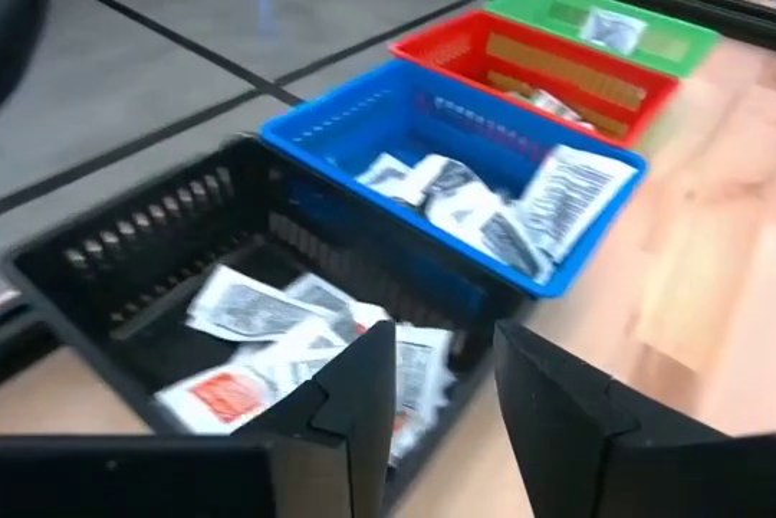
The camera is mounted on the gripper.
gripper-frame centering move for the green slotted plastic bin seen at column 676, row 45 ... right: 0.205 m and up: 0.094 m
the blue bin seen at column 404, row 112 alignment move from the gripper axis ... left: 0.011 m and up: 0.045 m
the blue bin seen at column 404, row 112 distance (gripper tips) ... 0.212 m
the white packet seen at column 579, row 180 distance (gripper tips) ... 0.154 m
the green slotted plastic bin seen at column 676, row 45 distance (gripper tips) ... 0.383 m
